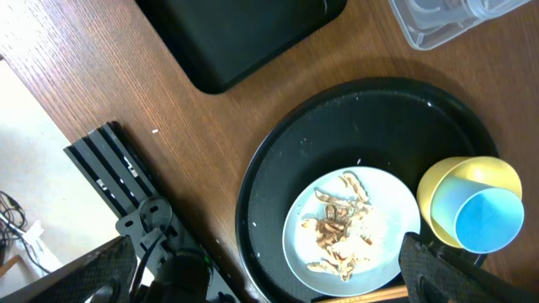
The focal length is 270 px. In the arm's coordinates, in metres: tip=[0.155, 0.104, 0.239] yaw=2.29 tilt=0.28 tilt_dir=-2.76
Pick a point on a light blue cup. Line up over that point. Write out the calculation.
Light blue cup: pixel (477, 209)
Spot straight below the gripper: (251, 140)
Error right in the picture ~ 0.276 m
Error up in the picture ~ -0.079 m
Picture right, in the arm's axes = (cos(yaw), sin(yaw)) = (cos(2.29), sin(2.29)) = (-0.659, 0.752)
Picture up, in the arm's axes = (-sin(yaw), cos(yaw)) = (-0.752, -0.659)
Move = error right * picture right + error up * picture up = 0.276 * (-0.659, 0.752) + (-0.079) * (-0.752, -0.659) = (-0.122, 0.260) m
Target = tip + move = (0.155, 0.104) + (-0.122, 0.260) = (0.033, 0.364) m
Length of the move = sqrt((-0.122)**2 + 0.260**2) = 0.287 m
Already lined up (within 0.02 m)? 0.287 >= 0.02, so no
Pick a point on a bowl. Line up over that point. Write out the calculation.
Bowl: pixel (392, 200)
Spot straight below the gripper: (251, 140)
Error right in the picture ~ 0.190 m
Error up in the picture ~ -0.083 m
Picture right, in the arm's axes = (cos(yaw), sin(yaw)) = (cos(2.29), sin(2.29)) = (-0.659, 0.752)
Picture up, in the arm's axes = (-sin(yaw), cos(yaw)) = (-0.752, -0.659)
Move = error right * picture right + error up * picture up = 0.190 * (-0.659, 0.752) + (-0.083) * (-0.752, -0.659) = (-0.063, 0.198) m
Target = tip + move = (0.155, 0.104) + (-0.063, 0.198) = (0.092, 0.302) m
Length of the move = sqrt((-0.063)**2 + 0.198**2) = 0.208 m
Already lined up (within 0.02 m)? 0.208 >= 0.02, so no
